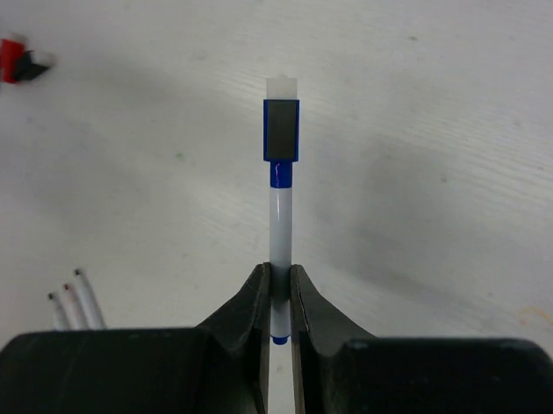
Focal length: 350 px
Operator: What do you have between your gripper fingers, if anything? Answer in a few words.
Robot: A white and blue marker
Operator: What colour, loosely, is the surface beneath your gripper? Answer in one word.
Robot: White
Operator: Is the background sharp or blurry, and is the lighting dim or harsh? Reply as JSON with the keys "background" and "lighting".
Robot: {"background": "blurry", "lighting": "dim"}
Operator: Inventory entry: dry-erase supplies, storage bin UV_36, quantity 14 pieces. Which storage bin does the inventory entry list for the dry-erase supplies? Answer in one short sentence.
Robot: The dry-erase supplies are listed in storage bin UV_36.
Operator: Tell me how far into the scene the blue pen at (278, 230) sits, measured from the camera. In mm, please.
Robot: 137
